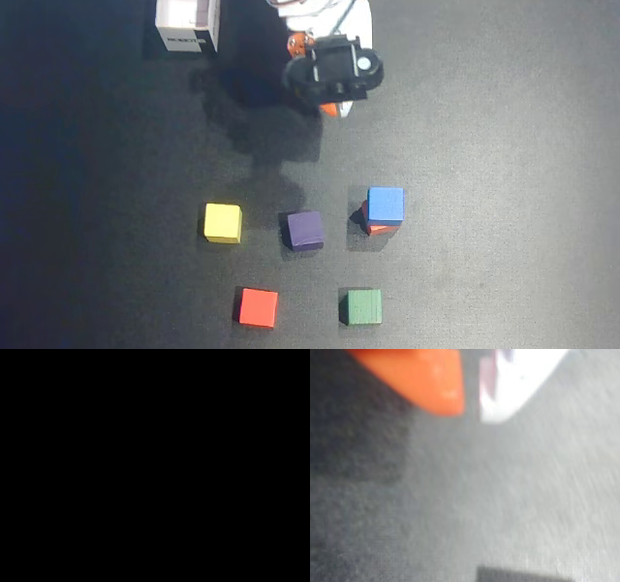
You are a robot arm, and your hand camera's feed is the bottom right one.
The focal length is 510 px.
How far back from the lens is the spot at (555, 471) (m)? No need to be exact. 0.13 m
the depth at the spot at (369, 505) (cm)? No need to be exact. 12 cm
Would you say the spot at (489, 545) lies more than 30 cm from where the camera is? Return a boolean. False
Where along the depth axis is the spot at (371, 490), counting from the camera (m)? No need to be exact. 0.12 m
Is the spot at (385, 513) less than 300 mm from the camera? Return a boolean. True
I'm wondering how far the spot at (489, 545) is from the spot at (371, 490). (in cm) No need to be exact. 3 cm
